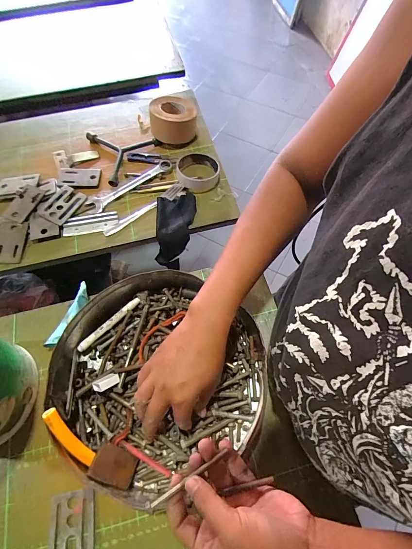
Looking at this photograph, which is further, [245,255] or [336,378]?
[245,255]

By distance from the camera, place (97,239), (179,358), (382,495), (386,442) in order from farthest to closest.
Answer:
(97,239) → (179,358) → (382,495) → (386,442)

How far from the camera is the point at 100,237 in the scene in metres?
0.510

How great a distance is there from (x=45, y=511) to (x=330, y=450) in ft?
1.109

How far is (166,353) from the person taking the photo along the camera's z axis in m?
0.325

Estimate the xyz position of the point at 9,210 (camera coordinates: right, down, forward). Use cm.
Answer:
(-35.3, -11.6, 51.1)

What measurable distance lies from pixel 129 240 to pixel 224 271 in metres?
0.239

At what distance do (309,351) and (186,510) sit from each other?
0.181 m

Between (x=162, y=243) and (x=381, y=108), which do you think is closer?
(x=381, y=108)

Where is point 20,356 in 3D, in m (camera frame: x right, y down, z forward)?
(-0.248, 0.110, 0.380)

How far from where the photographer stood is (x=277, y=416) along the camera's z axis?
15.17 inches

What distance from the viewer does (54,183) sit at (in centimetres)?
55.1

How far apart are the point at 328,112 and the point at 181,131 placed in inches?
14.23

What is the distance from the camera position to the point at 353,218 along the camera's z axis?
217 millimetres

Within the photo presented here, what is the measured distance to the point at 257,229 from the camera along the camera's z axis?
0.347 meters

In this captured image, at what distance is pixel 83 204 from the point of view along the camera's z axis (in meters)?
0.532

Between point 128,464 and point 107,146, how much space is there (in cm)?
56.7

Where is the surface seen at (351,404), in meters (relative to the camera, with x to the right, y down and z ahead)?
(0.116, 0.104, 0.226)

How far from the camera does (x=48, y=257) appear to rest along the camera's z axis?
0.494 m

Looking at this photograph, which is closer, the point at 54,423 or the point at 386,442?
the point at 386,442

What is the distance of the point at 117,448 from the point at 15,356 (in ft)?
0.580

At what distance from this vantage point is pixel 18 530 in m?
0.334

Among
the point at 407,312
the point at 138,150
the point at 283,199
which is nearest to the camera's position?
the point at 407,312
